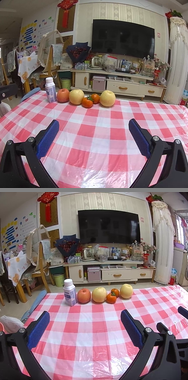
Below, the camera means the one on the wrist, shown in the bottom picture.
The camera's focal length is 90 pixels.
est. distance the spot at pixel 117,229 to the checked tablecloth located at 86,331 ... 1.73 m
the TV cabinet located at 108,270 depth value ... 1.47 m
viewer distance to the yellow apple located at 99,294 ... 0.44 m
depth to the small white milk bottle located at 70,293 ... 0.40 m
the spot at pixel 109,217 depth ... 1.29 m
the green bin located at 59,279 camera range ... 1.55 m
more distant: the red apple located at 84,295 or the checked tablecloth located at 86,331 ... The red apple
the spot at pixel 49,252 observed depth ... 1.31 m
